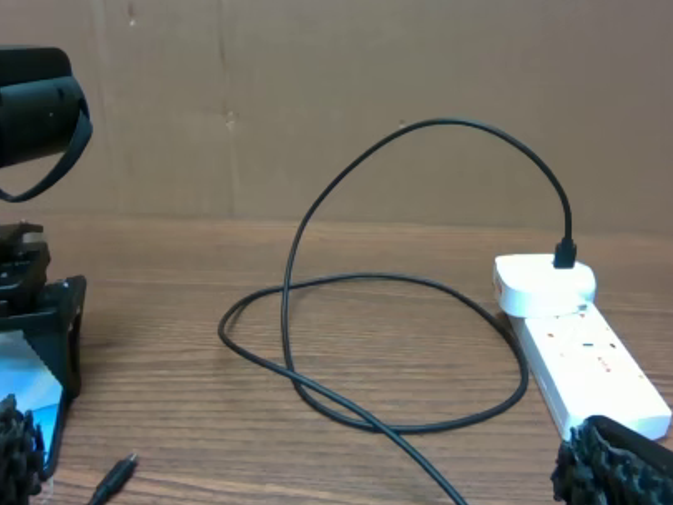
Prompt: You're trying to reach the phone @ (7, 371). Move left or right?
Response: left

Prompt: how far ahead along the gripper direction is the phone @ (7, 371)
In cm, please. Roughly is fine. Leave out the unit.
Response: 22

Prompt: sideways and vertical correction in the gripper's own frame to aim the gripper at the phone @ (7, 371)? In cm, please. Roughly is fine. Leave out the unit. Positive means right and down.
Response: (-21, 15)

